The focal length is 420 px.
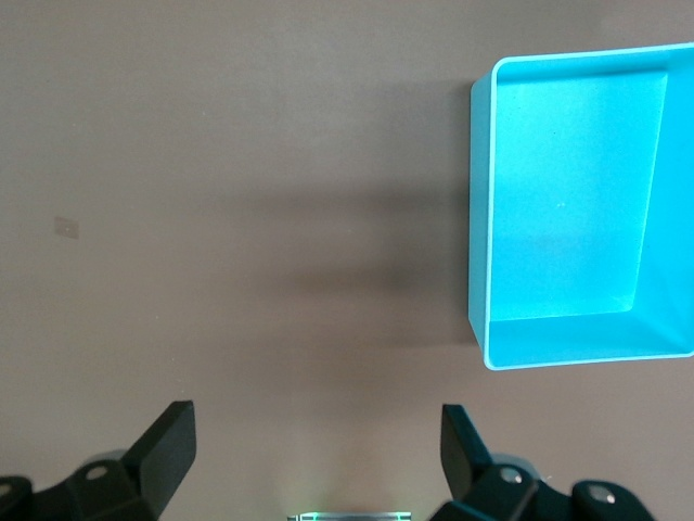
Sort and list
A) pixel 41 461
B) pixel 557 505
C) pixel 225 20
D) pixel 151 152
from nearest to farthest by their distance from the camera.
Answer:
pixel 557 505 → pixel 225 20 → pixel 151 152 → pixel 41 461

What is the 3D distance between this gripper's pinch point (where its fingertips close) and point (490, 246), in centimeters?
31.4

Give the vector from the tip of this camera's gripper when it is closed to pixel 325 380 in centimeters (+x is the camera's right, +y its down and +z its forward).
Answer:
(-2.3, 10.5, 42.3)

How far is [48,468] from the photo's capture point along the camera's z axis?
63.0 cm

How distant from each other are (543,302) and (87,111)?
1.992ft

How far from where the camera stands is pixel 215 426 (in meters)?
0.608

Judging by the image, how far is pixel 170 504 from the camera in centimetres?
65.2

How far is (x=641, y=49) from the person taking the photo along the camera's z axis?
376 millimetres

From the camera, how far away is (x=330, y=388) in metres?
0.590

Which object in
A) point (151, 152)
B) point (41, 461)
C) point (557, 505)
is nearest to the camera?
point (557, 505)

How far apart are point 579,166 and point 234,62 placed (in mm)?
420

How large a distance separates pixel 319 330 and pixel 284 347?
0.178 feet

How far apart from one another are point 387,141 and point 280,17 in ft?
0.580

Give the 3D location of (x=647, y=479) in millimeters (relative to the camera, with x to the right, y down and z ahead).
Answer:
(461, 335, 643)

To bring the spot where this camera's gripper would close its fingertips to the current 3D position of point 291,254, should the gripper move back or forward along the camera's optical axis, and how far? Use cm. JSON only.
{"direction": "forward", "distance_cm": 36.8}

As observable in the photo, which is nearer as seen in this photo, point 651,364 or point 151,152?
point 151,152

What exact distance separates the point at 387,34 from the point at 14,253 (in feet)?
1.740

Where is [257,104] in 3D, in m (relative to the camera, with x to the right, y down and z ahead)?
(-0.106, -0.180, 0.479)

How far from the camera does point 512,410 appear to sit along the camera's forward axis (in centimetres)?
60.4

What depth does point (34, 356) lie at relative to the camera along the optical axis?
1.880ft

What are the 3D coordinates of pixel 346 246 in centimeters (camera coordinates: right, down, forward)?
(-0.4, -1.9, 52.9)

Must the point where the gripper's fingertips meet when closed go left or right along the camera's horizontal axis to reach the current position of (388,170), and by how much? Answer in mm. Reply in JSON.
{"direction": "right", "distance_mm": 57}

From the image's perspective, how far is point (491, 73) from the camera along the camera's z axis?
1.264 ft

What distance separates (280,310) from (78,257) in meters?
0.265

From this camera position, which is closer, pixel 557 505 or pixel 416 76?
pixel 557 505

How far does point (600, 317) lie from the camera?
54.5 cm

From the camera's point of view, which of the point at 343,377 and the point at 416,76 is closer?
the point at 416,76
